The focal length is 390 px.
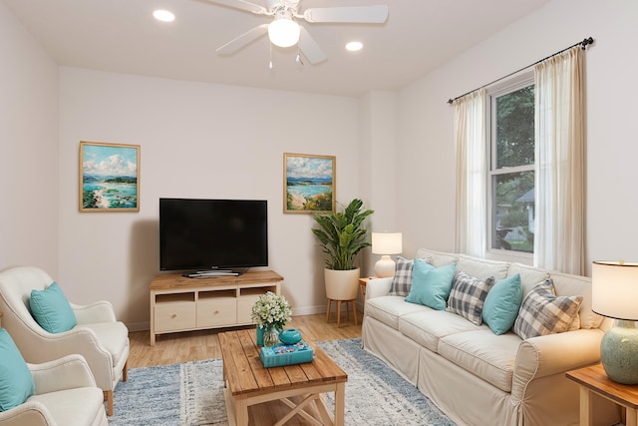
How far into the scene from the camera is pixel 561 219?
2.77 m

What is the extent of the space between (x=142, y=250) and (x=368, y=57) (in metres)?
3.25

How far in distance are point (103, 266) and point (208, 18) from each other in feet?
9.40

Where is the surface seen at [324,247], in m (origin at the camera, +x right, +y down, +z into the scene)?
(0.07, 0.46, 5.12)

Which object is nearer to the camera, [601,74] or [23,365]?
[23,365]

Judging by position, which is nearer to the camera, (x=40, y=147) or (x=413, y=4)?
(x=413, y=4)

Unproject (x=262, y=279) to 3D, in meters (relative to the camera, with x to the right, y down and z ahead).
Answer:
(-0.62, 0.74, 4.25)

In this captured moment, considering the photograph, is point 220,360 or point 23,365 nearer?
point 23,365

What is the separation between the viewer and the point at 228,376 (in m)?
2.18

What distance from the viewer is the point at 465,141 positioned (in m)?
3.75

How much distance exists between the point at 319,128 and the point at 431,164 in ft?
5.28

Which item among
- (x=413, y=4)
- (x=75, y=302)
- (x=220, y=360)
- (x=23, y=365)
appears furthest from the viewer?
(x=75, y=302)

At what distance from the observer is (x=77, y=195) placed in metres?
4.16

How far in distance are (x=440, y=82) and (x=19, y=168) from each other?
401cm

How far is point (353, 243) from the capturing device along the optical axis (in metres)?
4.86

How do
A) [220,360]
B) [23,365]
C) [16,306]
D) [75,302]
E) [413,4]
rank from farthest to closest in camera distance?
1. [75,302]
2. [220,360]
3. [413,4]
4. [16,306]
5. [23,365]

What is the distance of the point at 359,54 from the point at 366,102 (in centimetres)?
129

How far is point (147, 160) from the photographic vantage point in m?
4.41

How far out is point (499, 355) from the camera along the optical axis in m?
2.29

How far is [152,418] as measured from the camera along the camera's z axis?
2516 millimetres

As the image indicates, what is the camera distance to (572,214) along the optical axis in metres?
2.68

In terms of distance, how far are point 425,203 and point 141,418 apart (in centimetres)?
335

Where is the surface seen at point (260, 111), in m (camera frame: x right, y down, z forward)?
(-0.74, -1.28, 4.86)
